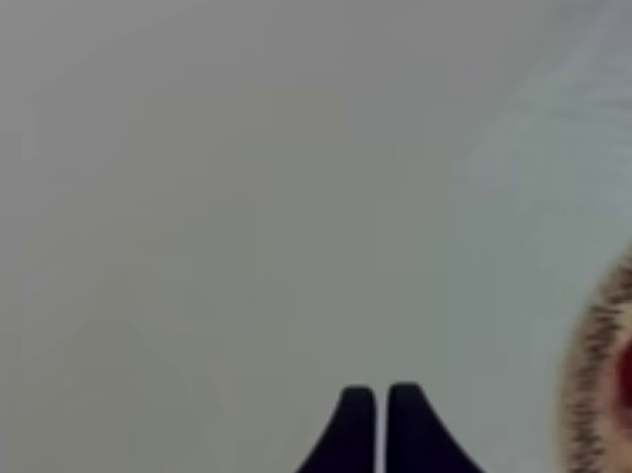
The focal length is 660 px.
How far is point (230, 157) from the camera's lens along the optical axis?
1.847ft

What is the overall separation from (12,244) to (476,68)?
19.39 inches

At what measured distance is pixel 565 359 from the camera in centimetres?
49.9

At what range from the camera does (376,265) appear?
662 millimetres

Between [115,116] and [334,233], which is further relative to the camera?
[334,233]

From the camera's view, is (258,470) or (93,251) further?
(258,470)

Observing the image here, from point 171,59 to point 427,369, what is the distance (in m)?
0.364

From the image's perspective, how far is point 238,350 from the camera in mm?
598

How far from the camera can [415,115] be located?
2.109 feet

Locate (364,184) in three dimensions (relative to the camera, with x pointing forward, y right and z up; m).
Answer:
(0.631, 0.047, 0.051)

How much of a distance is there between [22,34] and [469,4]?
1.451 ft

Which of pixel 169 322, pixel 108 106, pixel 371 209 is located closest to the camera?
pixel 108 106

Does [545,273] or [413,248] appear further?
[413,248]

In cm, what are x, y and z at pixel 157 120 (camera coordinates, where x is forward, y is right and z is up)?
(52.5, -13.2, 9.6)

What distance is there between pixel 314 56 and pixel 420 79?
0.400 ft

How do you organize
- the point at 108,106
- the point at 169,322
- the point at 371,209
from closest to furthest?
the point at 108,106
the point at 169,322
the point at 371,209

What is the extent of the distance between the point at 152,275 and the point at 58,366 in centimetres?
11.4

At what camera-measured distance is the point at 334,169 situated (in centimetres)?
60.7

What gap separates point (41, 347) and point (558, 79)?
1.945 feet

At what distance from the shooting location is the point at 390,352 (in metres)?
0.639

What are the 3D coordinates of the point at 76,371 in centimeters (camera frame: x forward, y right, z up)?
(52.7, -20.8, -11.3)

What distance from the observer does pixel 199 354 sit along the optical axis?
0.581 m

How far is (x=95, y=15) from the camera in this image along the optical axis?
482mm
